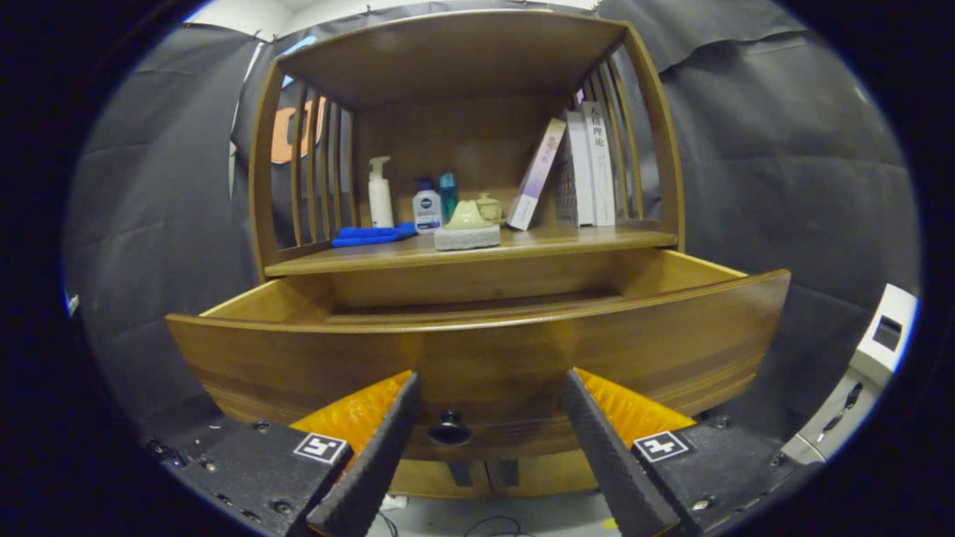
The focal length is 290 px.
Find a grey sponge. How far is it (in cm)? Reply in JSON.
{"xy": [468, 238], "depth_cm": 31.1}
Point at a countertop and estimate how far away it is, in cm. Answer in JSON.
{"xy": [557, 243], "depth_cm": 31.9}
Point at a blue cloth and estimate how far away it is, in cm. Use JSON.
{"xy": [371, 233], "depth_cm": 50.6}
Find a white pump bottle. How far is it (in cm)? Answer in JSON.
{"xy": [379, 194], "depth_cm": 55.5}
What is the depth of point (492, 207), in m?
0.573
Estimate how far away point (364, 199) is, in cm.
62.9
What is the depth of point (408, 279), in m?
0.450
